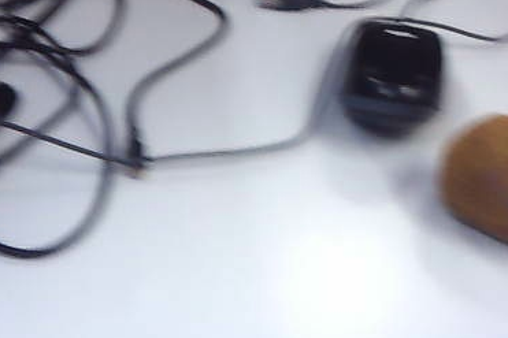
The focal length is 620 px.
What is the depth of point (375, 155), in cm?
34.9
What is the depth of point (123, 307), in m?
0.274
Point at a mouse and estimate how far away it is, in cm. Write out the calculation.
Position in the image: (390, 89)
Endpoints: (345, 72), (440, 86)
Apparent size = √((440 - 345)² + (86 - 72)²) = 96 px
True size ≈ 5.0 cm
Depth = focal length · true size / apparent size = 620 · 5.0 / 96 = 32.3 cm
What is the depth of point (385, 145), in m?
0.354
